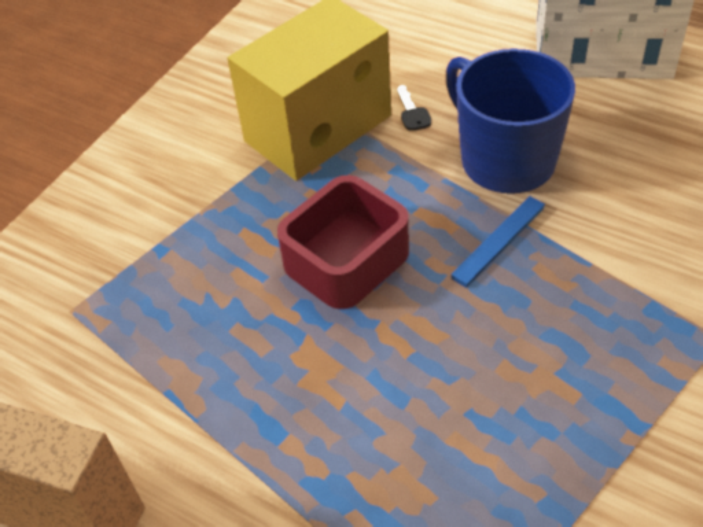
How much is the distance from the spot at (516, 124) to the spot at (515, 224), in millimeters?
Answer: 76
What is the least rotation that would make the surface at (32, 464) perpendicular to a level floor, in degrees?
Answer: 90
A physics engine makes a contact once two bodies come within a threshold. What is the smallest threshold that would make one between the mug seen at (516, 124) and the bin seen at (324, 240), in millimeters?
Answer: 77
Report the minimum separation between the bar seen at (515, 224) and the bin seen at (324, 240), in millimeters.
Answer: 36
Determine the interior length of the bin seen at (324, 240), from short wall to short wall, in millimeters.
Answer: 67
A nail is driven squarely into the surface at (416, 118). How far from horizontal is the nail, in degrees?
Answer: 89
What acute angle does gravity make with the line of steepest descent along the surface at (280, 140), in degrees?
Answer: 0
